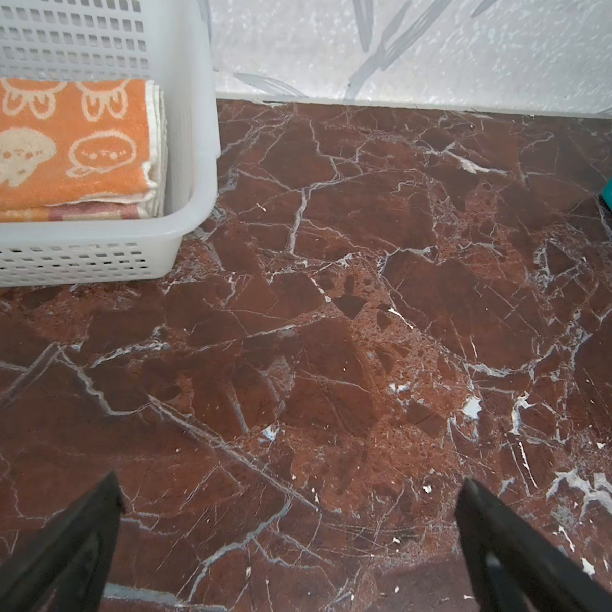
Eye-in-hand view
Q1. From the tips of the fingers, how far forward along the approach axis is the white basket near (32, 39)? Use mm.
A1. About 318mm.

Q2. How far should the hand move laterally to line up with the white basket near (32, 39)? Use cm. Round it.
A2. Left by 23cm.

